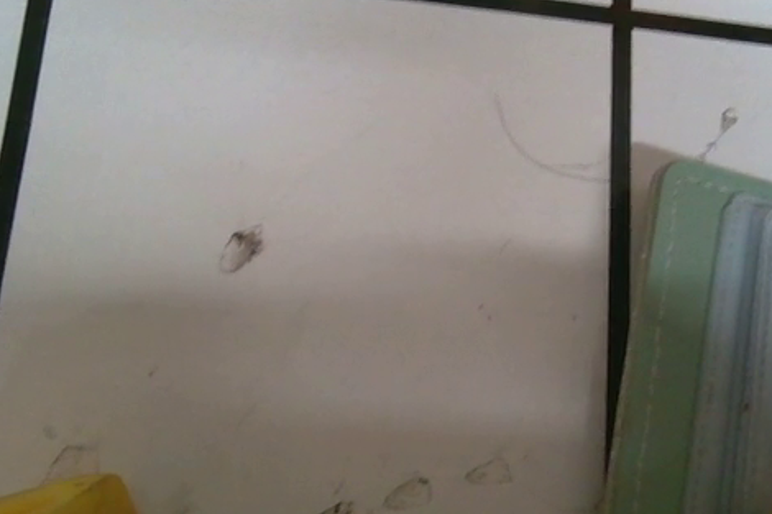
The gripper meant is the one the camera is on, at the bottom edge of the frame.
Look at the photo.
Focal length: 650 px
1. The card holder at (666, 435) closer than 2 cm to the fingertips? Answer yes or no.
No
